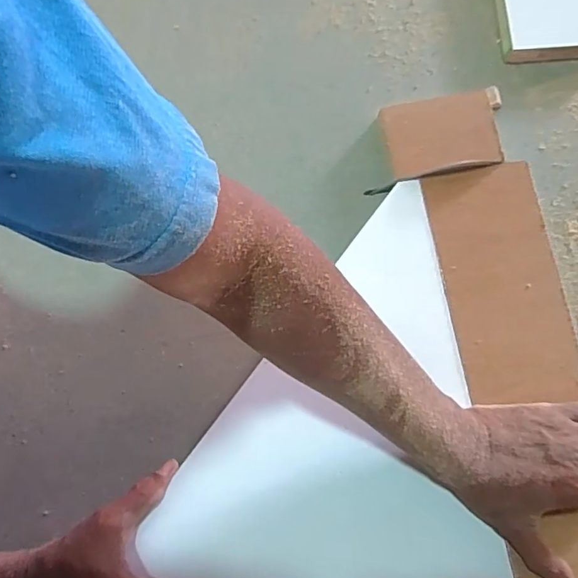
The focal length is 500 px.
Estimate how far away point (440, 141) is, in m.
0.462
